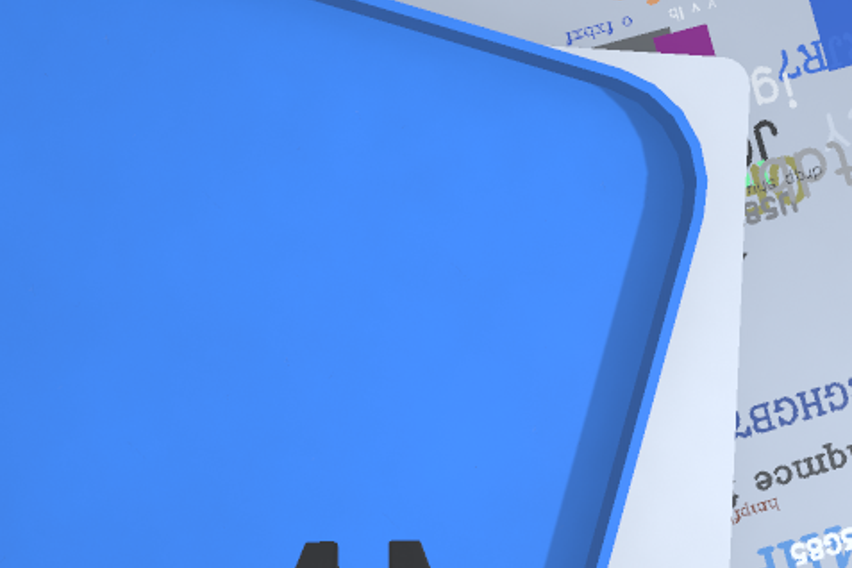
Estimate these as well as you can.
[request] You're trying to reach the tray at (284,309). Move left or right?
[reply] left
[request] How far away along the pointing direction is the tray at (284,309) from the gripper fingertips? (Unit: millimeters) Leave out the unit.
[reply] 94
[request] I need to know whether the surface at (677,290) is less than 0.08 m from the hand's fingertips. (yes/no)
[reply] no
